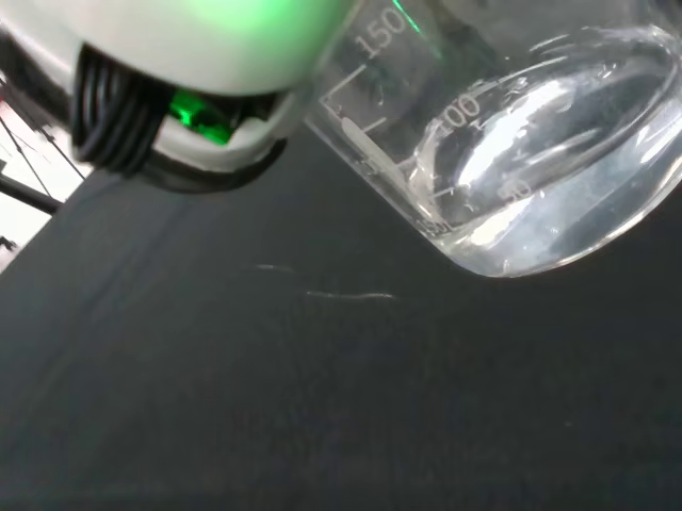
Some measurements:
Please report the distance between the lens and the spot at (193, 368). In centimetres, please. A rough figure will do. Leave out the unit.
33
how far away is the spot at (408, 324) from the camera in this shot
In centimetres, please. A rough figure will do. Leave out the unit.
27
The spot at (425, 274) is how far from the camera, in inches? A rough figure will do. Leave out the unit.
11
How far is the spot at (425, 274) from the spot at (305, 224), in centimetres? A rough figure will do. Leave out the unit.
11
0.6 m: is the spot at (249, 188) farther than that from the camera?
nope
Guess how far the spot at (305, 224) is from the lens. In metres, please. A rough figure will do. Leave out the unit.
0.38
